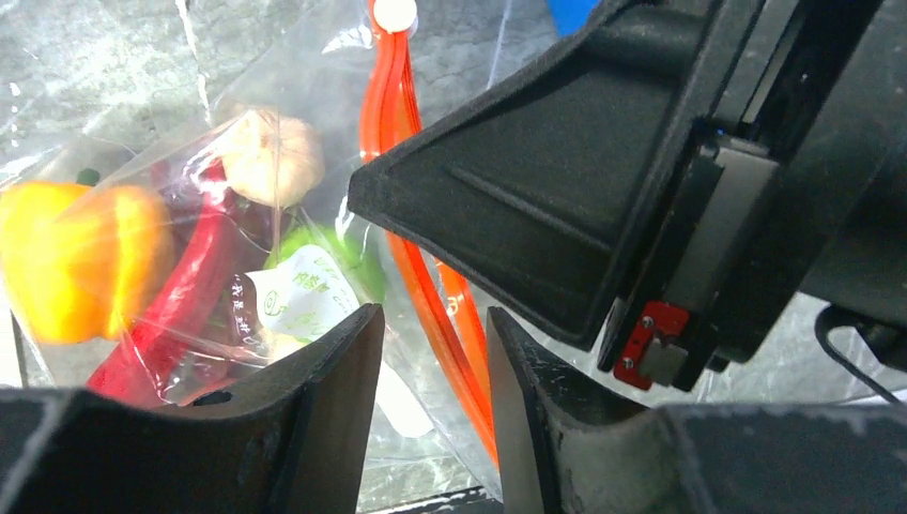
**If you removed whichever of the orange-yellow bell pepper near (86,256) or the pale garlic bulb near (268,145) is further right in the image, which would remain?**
The orange-yellow bell pepper.

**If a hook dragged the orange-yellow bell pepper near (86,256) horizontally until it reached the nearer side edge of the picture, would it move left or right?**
Left.

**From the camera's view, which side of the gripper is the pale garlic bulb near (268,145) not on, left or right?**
Right.

